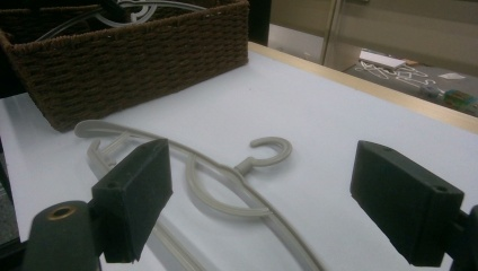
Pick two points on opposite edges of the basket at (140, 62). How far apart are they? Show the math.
Actual size ≈ 37.6 cm
Edges: (16, 71), (247, 60)
Size in the image = √((247 - 16)² + (71 - 60)²) = 231 px
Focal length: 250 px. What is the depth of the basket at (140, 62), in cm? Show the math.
Distance from the camera = focal length · actual size / size in the image = 250 · 37.6 / 231 = 40.7 cm
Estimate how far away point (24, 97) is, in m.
0.430
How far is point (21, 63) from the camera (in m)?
0.290
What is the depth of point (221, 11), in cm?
43.3
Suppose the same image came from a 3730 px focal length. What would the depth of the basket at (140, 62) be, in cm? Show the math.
Distance from the camera = focal length · actual size / size in the image = 3730 · 37.6 / 231 = 607.1 cm
